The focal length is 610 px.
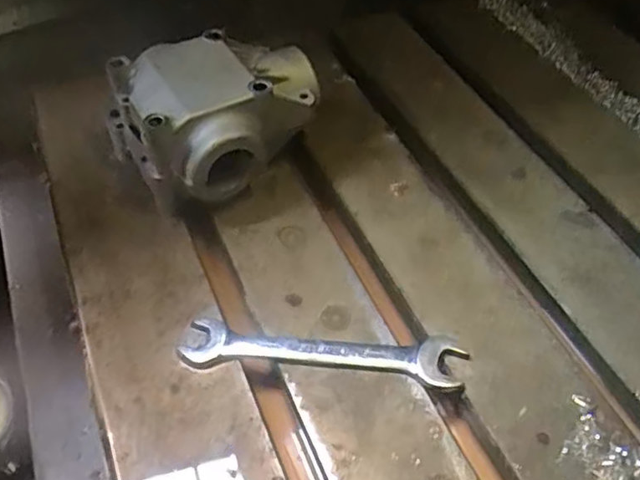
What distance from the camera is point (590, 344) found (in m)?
0.403

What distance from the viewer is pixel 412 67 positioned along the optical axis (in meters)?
0.651

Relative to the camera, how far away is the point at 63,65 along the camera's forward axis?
0.988m

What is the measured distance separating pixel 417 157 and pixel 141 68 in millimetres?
239

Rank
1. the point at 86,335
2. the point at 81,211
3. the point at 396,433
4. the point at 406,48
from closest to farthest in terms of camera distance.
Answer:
the point at 396,433
the point at 86,335
the point at 81,211
the point at 406,48

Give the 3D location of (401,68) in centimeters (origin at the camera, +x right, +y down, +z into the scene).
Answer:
(8.9, -18.9, 66.6)

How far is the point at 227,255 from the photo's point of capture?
449 millimetres

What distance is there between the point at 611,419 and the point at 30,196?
539 millimetres

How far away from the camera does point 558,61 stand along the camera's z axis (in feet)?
1.938

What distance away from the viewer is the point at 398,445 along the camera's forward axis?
35.5 cm

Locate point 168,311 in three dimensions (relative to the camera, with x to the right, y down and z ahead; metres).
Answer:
(-0.104, 0.049, 0.415)

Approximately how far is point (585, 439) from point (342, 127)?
1.058ft

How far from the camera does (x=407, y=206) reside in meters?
0.475

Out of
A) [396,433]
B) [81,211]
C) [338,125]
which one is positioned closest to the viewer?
[396,433]

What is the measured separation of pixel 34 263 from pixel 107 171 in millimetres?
116

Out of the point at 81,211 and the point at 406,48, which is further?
the point at 406,48

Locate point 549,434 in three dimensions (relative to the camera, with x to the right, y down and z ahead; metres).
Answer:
(0.135, 0.115, 0.358)

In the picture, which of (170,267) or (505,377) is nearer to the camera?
(505,377)

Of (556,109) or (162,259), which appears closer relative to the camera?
(162,259)

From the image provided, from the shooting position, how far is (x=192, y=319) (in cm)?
40.8

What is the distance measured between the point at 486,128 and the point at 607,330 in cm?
22.1

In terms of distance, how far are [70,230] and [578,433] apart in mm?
378

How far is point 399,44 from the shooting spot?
65.9 cm
